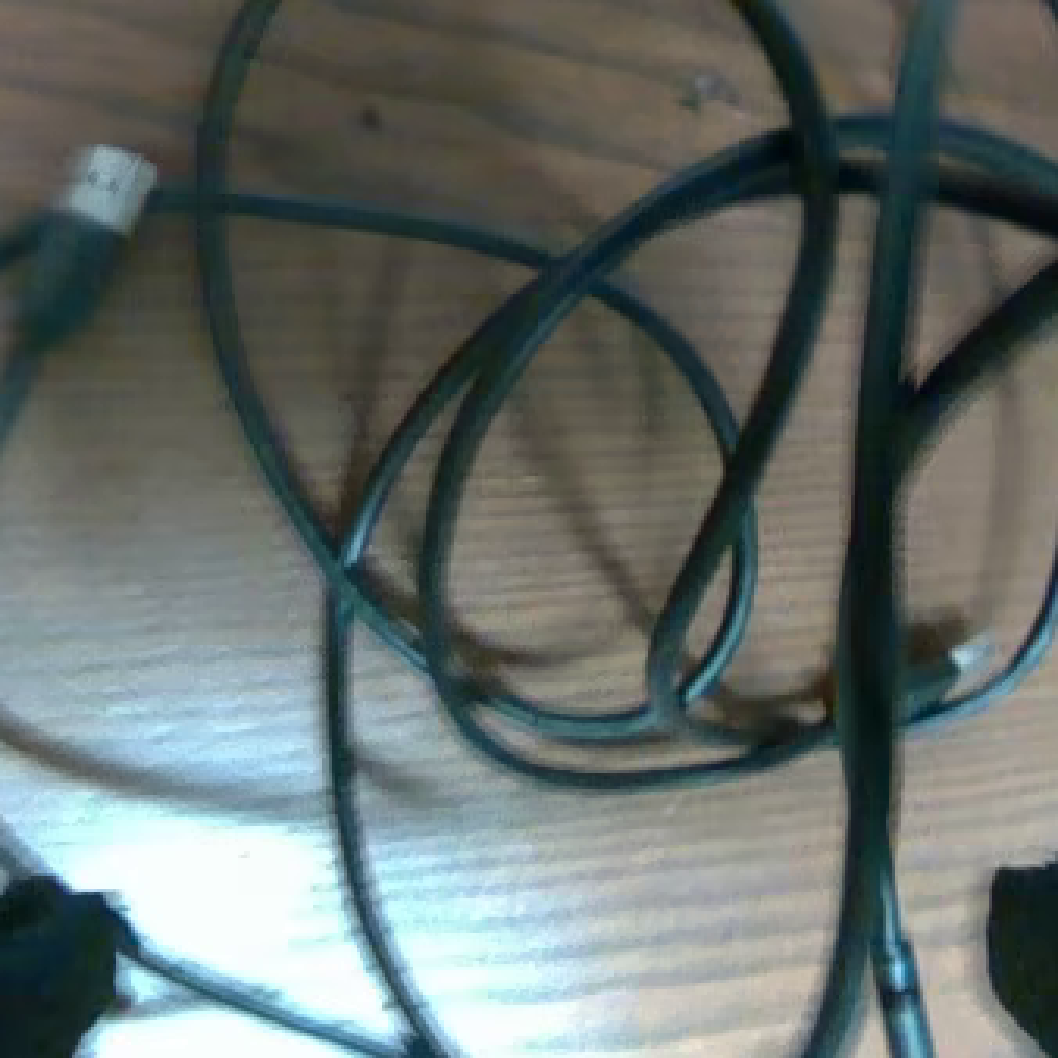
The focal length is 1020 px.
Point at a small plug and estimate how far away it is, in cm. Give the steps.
Position in the image: (104, 198)
Edges: (34, 349), (123, 152)
Apparent size = sqrt((123 - 34)^2 + (349 - 152)^2) = 216 px
Physical size: about 3.7 cm
Depth = focal length * physical size / apparent size = 1020 * 3.7 / 216 = 17.5 cm
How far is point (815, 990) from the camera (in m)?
0.23
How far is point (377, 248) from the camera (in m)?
0.19
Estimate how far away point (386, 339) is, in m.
0.19
